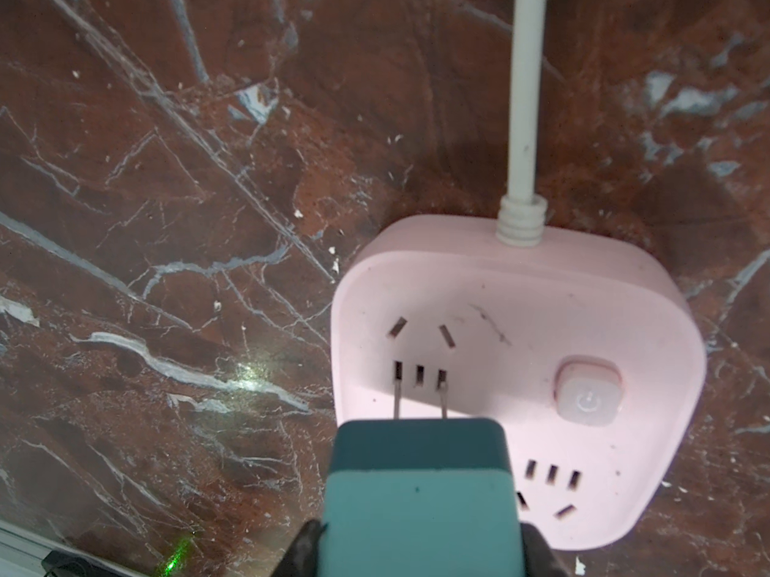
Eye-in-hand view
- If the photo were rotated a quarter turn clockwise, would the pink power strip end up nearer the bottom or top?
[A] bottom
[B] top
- A
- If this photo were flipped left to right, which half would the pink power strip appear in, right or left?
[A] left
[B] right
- A
